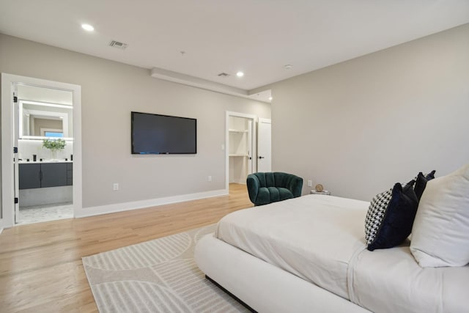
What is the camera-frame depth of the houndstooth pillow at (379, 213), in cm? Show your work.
Edge pixels: (391, 187), (367, 246)
True span parallel to the image plane ≈ 34.6 cm
Span in pixels = √((391 - 367)² + (246 - 187)²) = 64 px
Focal length ≈ 230 px
Depth = focal length × true span / span in pixels = 230 × 34.6 / 64 = 124.3 cm
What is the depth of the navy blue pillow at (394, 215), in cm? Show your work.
Edge pixels: (394, 183), (394, 247)
True span parallel to the image plane ≈ 32.5 cm
Span in pixels = 247 - 183 = 64 px
Depth = focal length × true span / span in pixels = 230 × 32.5 / 64 = 116.8 cm
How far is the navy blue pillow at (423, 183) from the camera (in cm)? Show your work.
Edge pixels: (435, 170), (417, 198)
True span parallel to the image plane ≈ 21.0 cm
Span in pixels = √((435 - 417)² + (198 - 170)²) = 33 px
Depth = focal length × true span / span in pixels = 230 × 21.0 / 33 = 146.4 cm
